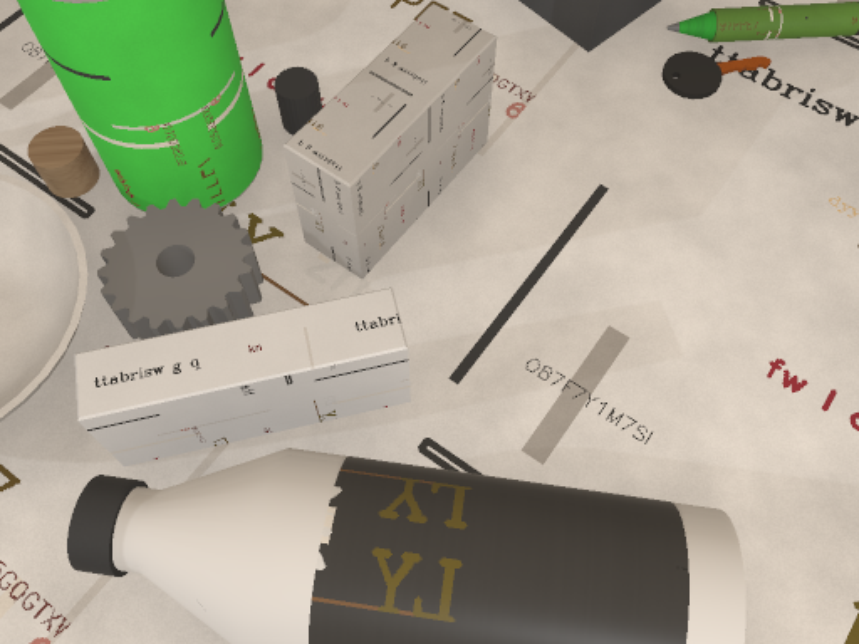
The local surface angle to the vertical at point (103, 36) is 0 degrees.
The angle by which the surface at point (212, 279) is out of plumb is 90 degrees.
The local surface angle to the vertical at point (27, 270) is 60 degrees.
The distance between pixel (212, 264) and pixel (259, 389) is 68 mm.
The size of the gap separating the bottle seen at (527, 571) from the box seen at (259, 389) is 15 mm.
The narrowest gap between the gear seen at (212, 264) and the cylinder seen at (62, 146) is 42 mm.
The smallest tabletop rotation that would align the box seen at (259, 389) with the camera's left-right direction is 14 degrees.
